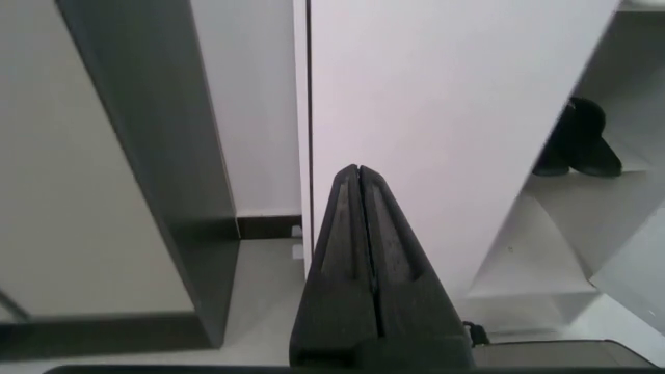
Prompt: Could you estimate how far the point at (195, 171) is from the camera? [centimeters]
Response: The camera is 59.1 cm from the point at (195, 171).

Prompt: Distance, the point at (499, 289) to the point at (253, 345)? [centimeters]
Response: They're about 53.2 cm apart.

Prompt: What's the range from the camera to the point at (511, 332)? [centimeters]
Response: The point at (511, 332) sits about 78.4 cm away.

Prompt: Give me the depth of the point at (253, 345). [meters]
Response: I'd estimate 0.761 m.

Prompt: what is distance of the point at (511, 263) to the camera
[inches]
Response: Roughly 27.9 in.

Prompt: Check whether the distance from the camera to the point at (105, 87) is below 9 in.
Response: no

